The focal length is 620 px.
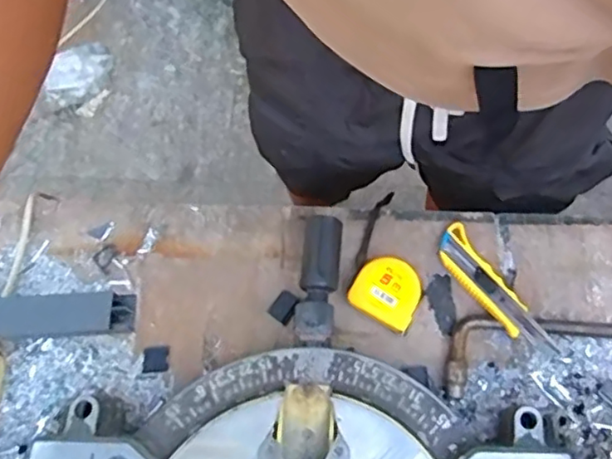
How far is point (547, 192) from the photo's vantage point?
75.6 centimetres

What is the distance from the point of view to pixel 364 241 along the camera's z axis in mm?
689

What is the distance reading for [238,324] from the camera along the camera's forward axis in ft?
2.226

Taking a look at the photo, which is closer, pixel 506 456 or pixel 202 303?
pixel 506 456

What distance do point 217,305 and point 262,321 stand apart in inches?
2.00

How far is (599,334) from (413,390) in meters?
0.220

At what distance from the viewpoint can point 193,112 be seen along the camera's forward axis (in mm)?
1562

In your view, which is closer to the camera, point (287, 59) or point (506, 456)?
point (506, 456)

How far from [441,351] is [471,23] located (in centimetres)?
39.4

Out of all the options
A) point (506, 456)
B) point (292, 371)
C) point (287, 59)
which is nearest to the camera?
point (506, 456)

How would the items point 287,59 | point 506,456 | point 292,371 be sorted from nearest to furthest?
point 506,456 < point 292,371 < point 287,59

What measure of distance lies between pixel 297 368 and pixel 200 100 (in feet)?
3.586

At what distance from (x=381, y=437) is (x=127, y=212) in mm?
372

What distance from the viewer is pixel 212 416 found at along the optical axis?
1.987ft

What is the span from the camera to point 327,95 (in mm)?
671

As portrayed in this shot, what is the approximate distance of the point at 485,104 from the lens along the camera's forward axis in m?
0.457

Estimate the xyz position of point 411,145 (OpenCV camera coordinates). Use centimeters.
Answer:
(11.8, -9.3, 66.9)

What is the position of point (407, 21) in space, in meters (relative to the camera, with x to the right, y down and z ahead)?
(0.061, -0.124, 0.357)

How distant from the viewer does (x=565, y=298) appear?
0.651 m

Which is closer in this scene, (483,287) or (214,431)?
(214,431)

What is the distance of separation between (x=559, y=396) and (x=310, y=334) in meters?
0.268

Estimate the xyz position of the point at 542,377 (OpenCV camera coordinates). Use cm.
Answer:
(24.9, 15.4, 63.6)

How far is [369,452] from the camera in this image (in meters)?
0.560
